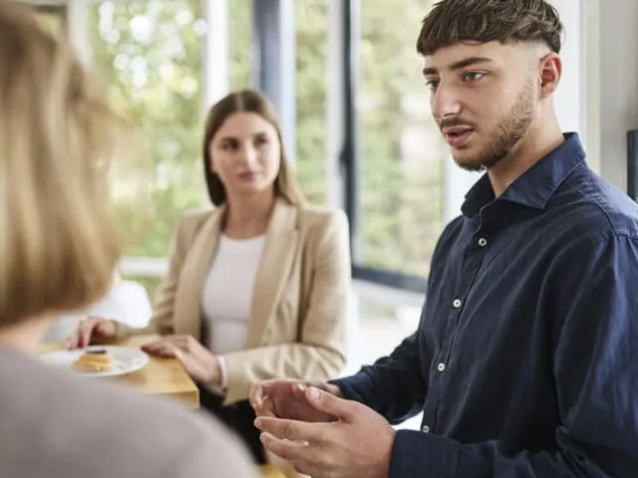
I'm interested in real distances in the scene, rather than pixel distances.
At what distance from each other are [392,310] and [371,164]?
2.00 ft

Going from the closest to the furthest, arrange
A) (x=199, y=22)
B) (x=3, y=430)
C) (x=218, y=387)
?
(x=3, y=430) → (x=218, y=387) → (x=199, y=22)

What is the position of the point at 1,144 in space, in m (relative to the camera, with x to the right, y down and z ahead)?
(-0.20, -0.06, 0.47)

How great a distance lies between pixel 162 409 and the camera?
457 mm

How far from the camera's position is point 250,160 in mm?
2273

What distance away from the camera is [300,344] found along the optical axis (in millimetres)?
2178

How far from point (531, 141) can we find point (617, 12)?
472 mm

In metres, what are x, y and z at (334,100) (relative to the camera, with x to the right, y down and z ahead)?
(0.07, -0.60, 3.19)

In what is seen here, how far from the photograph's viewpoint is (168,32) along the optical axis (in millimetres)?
3551

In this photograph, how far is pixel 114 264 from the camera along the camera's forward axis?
0.56 metres

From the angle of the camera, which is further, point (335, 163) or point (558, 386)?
point (335, 163)

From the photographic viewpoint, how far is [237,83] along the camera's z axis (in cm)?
355

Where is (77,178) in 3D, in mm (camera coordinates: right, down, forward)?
(-166, -42, 508)

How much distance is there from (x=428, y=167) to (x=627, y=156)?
4.00 ft

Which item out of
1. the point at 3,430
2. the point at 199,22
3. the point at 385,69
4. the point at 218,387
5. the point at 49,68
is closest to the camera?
the point at 3,430

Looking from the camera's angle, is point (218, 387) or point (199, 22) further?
point (199, 22)

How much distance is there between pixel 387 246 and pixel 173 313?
970mm

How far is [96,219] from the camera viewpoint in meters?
0.52

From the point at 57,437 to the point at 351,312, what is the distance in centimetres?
260

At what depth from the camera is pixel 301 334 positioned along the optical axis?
2215mm

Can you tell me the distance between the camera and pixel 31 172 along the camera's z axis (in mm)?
483

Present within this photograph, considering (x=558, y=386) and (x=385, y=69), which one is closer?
(x=558, y=386)

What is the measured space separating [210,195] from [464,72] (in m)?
1.43
